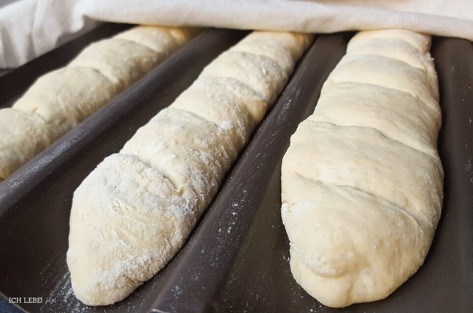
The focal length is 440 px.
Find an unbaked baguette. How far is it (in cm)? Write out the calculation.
Position in the image: (366, 172)
Edge pixels: (338, 305), (395, 30)
Span in the image = √((395 - 338)² + (305 - 30)²) = 281 px
Actual span ≈ 14.5 cm
Distance from the camera = focal length · actual span / span in the image = 440 · 14.5 / 281 = 22.7 cm
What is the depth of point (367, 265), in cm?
19.9
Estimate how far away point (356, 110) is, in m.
0.260
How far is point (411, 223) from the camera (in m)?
0.208
